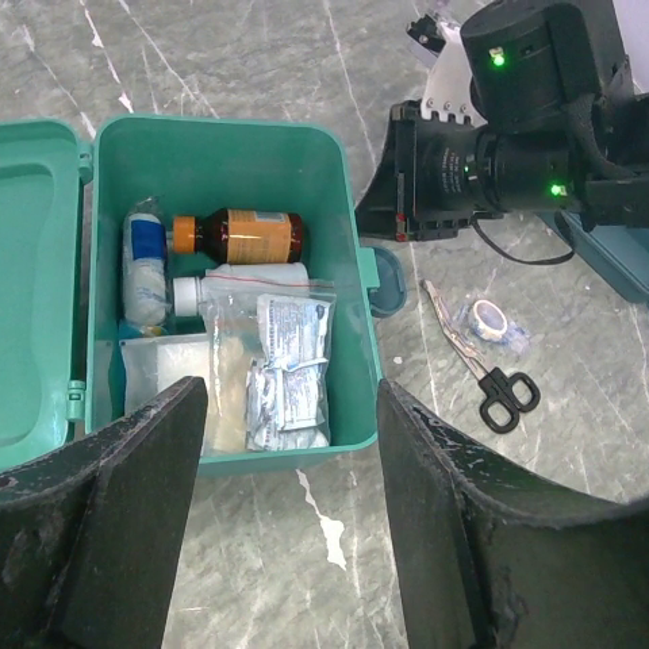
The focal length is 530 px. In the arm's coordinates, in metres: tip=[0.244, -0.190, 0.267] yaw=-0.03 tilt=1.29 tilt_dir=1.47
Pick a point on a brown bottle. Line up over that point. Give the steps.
Brown bottle: at (233, 235)
Going straight down, the gripper lands at: (250, 468)
Gap right in the picture ≈ -0.015 m
Gap up in the picture ≈ 0.181 m
Picture right, in the arm's axes = (cos(yaw), sin(yaw)) = (cos(-0.03), sin(-0.03)) = (1.000, -0.030)
Picture up, in the arm's axes = (-sin(yaw), cos(yaw)) = (0.030, 1.000)
Move = gap right · picture right + gap up · picture up = -0.015 · (1.000, -0.030) + 0.181 · (0.030, 1.000) = (-0.010, 0.181) m
Target = tip + move = (0.244, -0.190) + (-0.010, 0.181) = (0.234, -0.009) m
Length of the move = √((-0.010)² + 0.181²) = 0.181 m
Lined up before moving (within 0.02 m)? 0.181 ≥ 0.02, so no
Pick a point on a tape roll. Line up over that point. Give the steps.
Tape roll: at (488, 321)
Going straight down, the gripper lands at: (250, 468)
Gap right in the picture ≈ 0.209 m
Gap up in the picture ≈ 0.146 m
Picture right, in the arm's axes = (cos(yaw), sin(yaw)) = (cos(-0.03), sin(-0.03)) = (1.000, -0.030)
Picture up, in the arm's axes = (-sin(yaw), cos(yaw)) = (0.030, 1.000)
Move = gap right · picture right + gap up · picture up = 0.209 · (1.000, -0.030) + 0.146 · (0.030, 1.000) = (0.213, 0.140) m
Target = tip + move = (0.244, -0.190) + (0.213, 0.140) = (0.457, -0.050) m
Length of the move = √(0.213² + 0.140²) = 0.255 m
Lined up before moving (within 0.02 m)? 0.255 ≥ 0.02, so no
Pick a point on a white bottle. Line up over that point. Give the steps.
White bottle: at (191, 290)
Going straight down, the gripper lands at: (250, 468)
Gap right in the picture ≈ -0.041 m
Gap up in the picture ≈ 0.135 m
Picture right, in the arm's axes = (cos(yaw), sin(yaw)) = (cos(-0.03), sin(-0.03)) = (1.000, -0.030)
Picture up, in the arm's axes = (-sin(yaw), cos(yaw)) = (0.030, 1.000)
Move = gap right · picture right + gap up · picture up = -0.041 · (1.000, -0.030) + 0.135 · (0.030, 1.000) = (-0.037, 0.136) m
Target = tip + move = (0.244, -0.190) + (-0.037, 0.136) = (0.207, -0.054) m
Length of the move = √((-0.037)² + 0.136²) = 0.141 m
Lined up before moving (within 0.02 m)? 0.141 ≥ 0.02, so no
